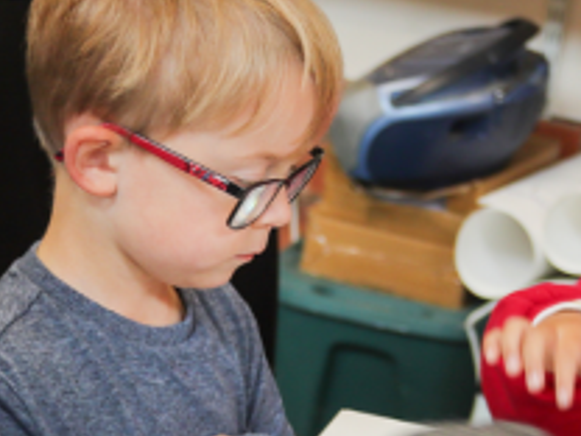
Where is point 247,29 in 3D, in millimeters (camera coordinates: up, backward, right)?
(139, -1061, -32)

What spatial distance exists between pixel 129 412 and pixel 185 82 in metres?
0.26

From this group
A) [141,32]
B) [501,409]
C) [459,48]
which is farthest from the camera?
[459,48]

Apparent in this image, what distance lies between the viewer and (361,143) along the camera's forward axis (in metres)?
2.40

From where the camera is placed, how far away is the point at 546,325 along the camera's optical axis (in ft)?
4.41

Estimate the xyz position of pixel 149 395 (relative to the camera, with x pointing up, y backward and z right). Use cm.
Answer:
(-14, -113, -11)

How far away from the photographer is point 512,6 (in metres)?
2.78

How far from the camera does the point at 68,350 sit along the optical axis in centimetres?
110

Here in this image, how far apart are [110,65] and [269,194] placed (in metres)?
0.15

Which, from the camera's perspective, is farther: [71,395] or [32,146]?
[32,146]

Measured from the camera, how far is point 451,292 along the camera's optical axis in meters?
2.44

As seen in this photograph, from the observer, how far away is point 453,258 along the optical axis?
8.01ft

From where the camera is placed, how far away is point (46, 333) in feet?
3.59

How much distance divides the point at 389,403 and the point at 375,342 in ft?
0.38

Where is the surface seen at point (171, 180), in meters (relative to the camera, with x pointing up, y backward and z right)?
(0.03, -1.08, -0.09)

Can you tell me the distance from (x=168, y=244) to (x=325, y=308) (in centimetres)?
135

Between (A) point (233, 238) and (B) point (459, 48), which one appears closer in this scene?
(A) point (233, 238)

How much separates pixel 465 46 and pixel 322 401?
0.66m

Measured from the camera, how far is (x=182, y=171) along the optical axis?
3.52 ft

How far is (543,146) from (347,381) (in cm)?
56

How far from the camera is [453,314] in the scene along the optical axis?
2415 mm

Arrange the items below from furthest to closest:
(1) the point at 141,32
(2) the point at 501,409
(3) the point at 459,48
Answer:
(3) the point at 459,48
(2) the point at 501,409
(1) the point at 141,32
